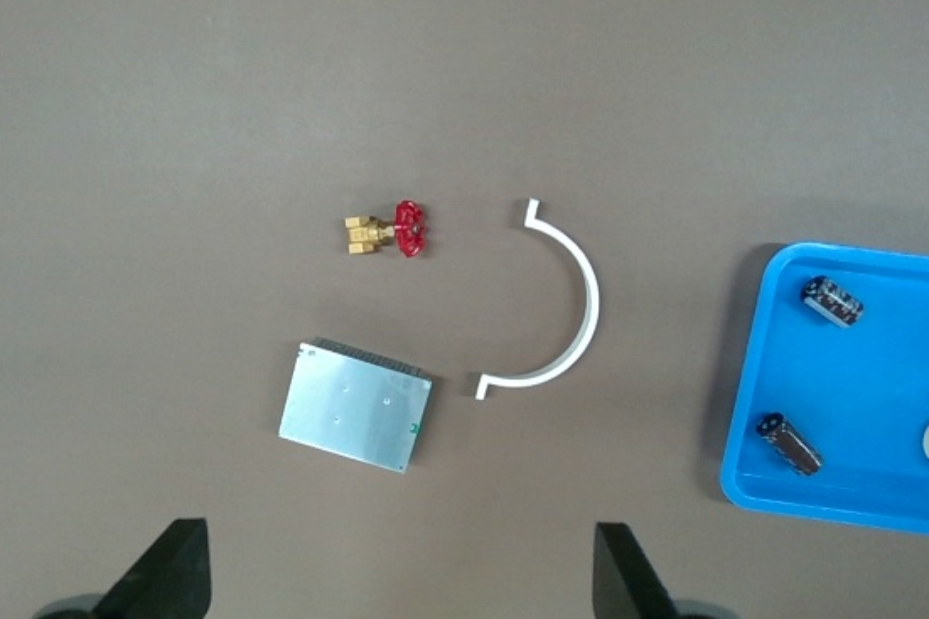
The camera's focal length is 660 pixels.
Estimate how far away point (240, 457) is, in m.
0.683
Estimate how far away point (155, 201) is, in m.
0.641
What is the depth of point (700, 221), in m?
0.618
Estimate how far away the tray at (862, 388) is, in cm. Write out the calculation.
Real size ≈ 26.1 cm
Opposite edges: (846, 521), (881, 252)
Size in the image = √((881 − 846)² + (521 − 252)²) = 271 px
Depth = focal length × real size ÷ size in the image = 660 × 26.1 ÷ 271 = 63.6 cm
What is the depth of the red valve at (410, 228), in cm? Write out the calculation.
Real size ≈ 5.1 cm
Opposite edges: (410, 201), (410, 257)
Size in the image = 257 − 201 = 56 px
Depth = focal length × real size ÷ size in the image = 660 × 5.1 ÷ 56 = 60.1 cm
